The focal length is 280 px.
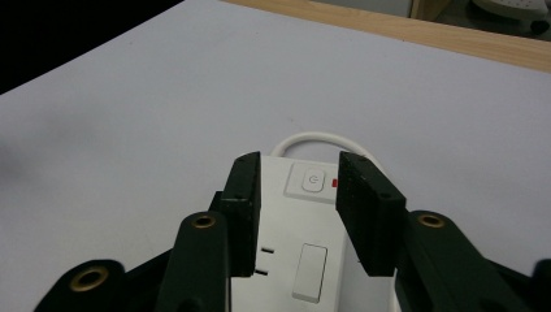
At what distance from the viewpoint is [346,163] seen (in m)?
0.10

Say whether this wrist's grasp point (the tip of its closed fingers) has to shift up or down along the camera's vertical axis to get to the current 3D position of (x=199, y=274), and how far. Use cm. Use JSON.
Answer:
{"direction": "down", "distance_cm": 1.6}

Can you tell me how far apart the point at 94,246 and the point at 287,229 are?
0.493 feet

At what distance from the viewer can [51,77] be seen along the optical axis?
40.8 centimetres

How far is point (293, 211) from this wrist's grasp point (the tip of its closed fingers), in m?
0.07

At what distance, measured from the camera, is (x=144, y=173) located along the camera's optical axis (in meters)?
0.25

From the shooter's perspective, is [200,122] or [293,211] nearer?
[293,211]

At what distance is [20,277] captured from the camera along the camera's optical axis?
202 mm

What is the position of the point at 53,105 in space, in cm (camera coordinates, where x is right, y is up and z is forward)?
(-27.7, 6.3, 35.2)

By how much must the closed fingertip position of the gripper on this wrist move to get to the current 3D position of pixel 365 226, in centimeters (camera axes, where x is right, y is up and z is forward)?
(1.7, -1.4, -3.2)

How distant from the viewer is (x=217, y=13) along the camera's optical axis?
1.533 feet

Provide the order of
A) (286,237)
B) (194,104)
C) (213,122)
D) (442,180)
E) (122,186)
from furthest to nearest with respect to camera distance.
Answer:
(194,104) > (213,122) > (122,186) > (442,180) > (286,237)

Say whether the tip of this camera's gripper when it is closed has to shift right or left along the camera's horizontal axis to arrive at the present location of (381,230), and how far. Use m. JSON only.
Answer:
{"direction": "right", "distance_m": 0.019}

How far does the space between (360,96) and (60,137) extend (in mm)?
321

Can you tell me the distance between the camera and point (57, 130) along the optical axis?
31.5 cm

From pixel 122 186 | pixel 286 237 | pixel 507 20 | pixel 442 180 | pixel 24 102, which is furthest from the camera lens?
pixel 507 20

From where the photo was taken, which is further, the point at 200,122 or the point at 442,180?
the point at 200,122

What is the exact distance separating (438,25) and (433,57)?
0.12 metres

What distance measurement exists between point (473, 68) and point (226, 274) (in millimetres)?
321

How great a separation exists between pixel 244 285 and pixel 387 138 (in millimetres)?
162

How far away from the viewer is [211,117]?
0.947 feet

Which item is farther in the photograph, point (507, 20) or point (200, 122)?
point (507, 20)

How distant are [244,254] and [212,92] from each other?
0.27 metres

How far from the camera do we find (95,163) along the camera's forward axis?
270 millimetres

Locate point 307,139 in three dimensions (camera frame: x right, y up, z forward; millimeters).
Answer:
(28, 14, 242)

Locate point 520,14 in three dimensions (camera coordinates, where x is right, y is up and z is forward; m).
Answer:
(1.125, 0.646, 1.290)

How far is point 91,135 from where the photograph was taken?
11.80 inches
